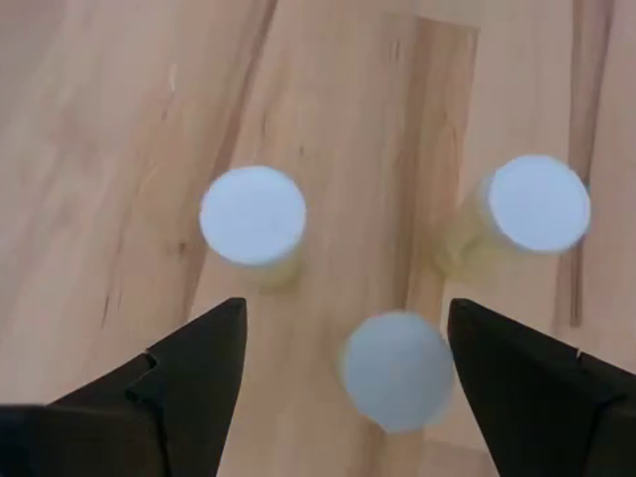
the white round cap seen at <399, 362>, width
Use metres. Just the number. 0.025
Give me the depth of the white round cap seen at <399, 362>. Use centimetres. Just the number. 9.9
